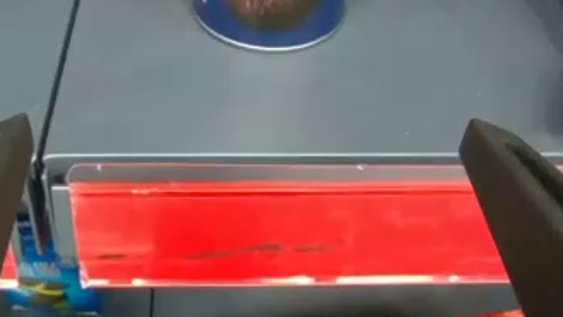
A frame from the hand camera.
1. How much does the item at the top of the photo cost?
I can't tell its cost, because no price is readable in the photo.
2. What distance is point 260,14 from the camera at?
22.4 cm
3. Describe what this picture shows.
Two dark gripper fingers frame a grey shelf with a shiny red strip on its front edge, the bottom of a blue round container at the top, and part of a blue packet at the lower left.
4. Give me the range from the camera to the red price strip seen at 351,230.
20.0 cm
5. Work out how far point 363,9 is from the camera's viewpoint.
25.8 cm
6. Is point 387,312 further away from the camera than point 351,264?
yes
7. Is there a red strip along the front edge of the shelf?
Yes, a red strip runs along the front edge of the shelf.
